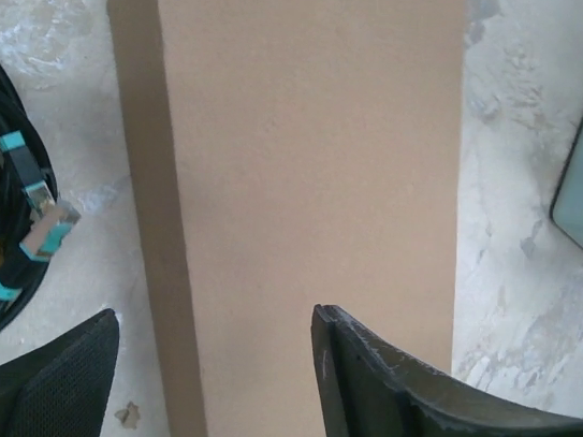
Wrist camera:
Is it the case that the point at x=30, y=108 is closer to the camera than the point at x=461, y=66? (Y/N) Y
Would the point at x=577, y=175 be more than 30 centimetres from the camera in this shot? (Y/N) Y
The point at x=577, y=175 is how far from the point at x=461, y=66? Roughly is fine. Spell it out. twenty-nine centimetres
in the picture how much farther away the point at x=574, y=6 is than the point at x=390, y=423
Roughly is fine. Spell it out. thirty-eight centimetres
